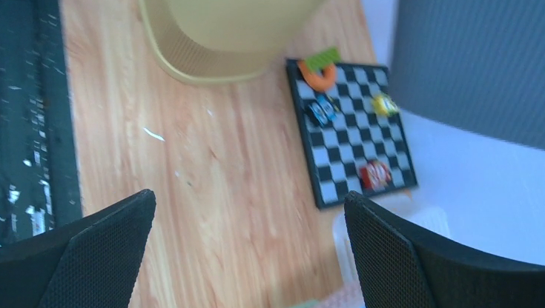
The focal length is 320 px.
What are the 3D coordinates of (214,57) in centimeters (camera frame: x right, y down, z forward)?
(-9.1, -15.1, 49.5)

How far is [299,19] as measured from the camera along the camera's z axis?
18.33 inches

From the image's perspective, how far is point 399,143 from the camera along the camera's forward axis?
2.564 feet

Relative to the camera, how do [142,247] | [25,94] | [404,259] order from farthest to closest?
[25,94] → [142,247] → [404,259]

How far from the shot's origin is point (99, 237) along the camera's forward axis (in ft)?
0.319

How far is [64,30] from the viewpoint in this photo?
18.45 inches

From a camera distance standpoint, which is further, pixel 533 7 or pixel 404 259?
pixel 533 7

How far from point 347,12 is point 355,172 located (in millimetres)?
429

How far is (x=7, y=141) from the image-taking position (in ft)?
1.308

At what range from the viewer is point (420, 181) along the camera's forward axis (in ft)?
2.573

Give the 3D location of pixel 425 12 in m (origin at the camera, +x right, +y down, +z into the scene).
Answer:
(0.127, -0.118, 0.268)

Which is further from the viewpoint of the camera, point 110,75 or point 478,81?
point 110,75

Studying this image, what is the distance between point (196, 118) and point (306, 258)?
0.326 m

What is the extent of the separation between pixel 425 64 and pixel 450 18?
4.3cm

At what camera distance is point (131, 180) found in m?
0.468

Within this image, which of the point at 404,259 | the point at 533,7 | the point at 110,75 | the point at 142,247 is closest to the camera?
the point at 404,259

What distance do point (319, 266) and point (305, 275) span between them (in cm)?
3.8

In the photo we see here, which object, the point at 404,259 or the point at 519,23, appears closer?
the point at 404,259

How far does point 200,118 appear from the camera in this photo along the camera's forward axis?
550 millimetres

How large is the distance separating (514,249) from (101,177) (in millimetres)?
751

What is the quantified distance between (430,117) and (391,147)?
0.465 metres

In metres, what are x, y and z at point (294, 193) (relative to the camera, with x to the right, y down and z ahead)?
(0.041, 0.076, 0.614)

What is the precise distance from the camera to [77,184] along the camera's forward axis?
433mm
